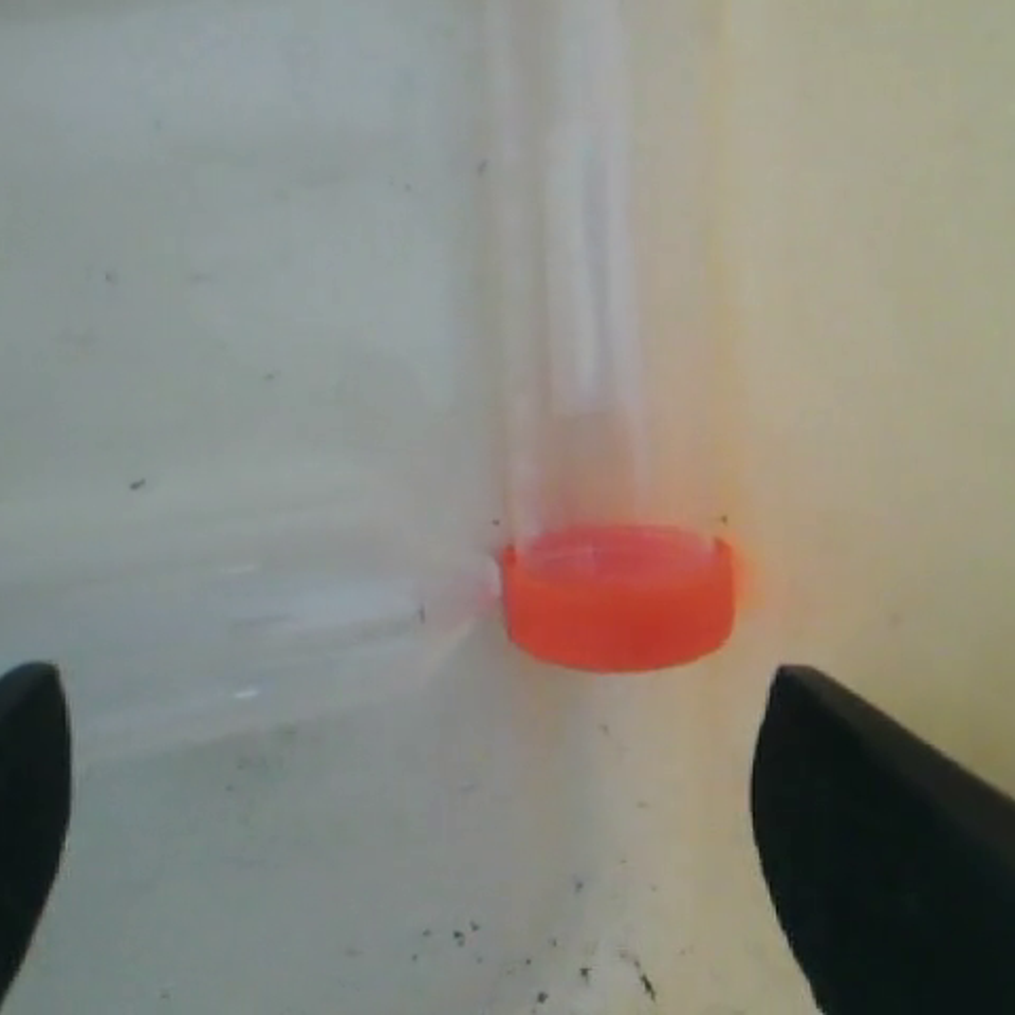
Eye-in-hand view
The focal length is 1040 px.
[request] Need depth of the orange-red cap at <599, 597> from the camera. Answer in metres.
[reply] Its depth is about 0.154 m.
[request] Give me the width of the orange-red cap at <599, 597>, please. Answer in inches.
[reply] About 0.9 in across.
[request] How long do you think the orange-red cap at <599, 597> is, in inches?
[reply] Estimated 1.4 in.
